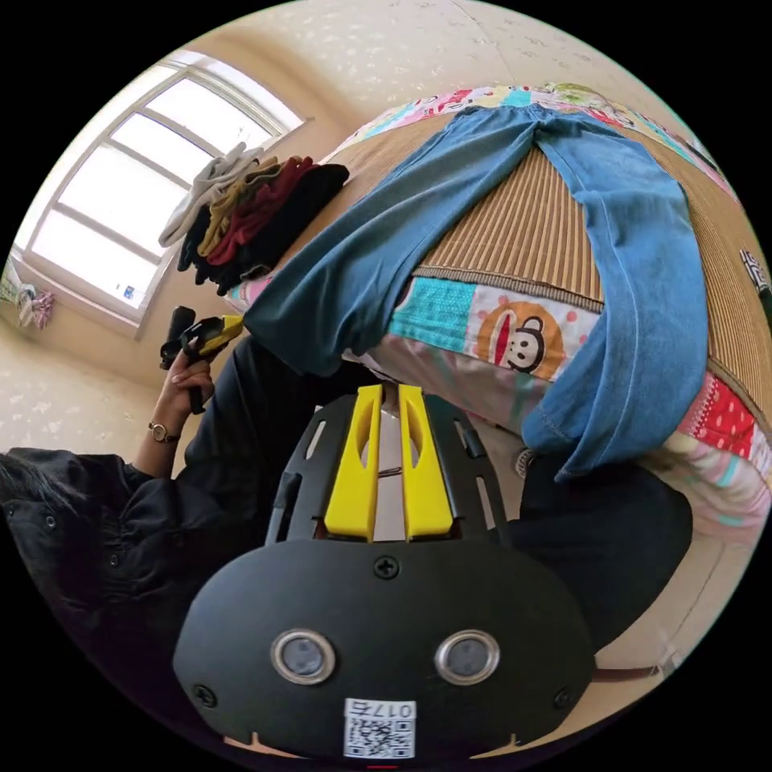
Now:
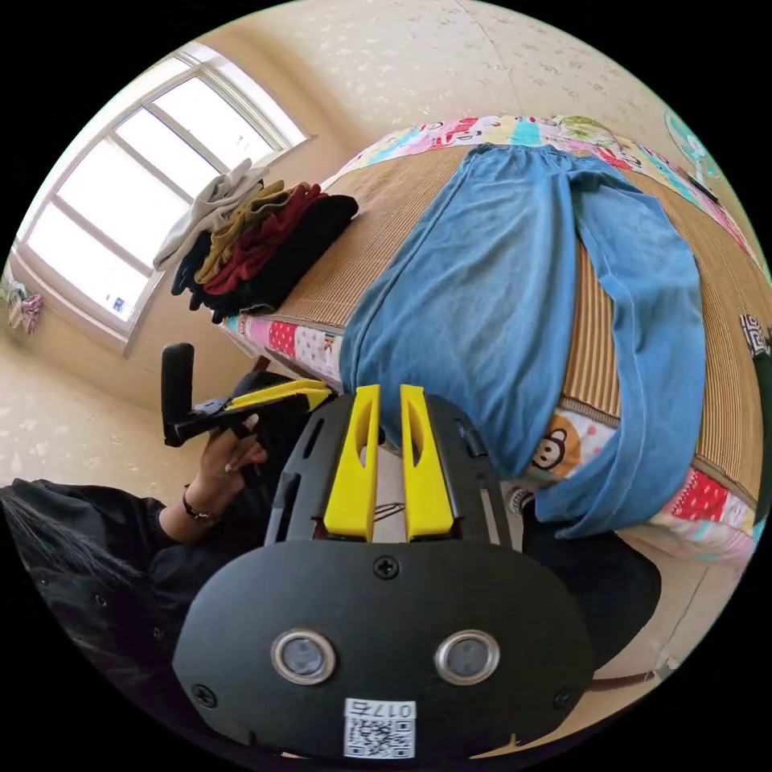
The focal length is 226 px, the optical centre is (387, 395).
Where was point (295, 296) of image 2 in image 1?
[288, 254]
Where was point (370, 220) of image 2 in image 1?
[358, 183]
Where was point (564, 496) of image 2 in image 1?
[554, 407]
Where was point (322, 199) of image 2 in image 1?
[313, 169]
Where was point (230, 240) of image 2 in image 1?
[227, 210]
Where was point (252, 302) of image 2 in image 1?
[250, 266]
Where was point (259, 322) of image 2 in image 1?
[257, 285]
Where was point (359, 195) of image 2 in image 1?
[351, 164]
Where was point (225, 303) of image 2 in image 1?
[228, 274]
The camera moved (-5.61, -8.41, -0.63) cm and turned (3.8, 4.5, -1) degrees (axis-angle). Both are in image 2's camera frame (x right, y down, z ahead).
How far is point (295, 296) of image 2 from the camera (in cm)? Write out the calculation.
Same point in image 1: (288, 254)
Lens distortion: too large to triangulate
Depth ≈ 44.9 cm
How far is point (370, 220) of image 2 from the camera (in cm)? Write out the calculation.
Same point in image 1: (358, 183)
Lens distortion: too large to triangulate
Depth ≈ 45.8 cm
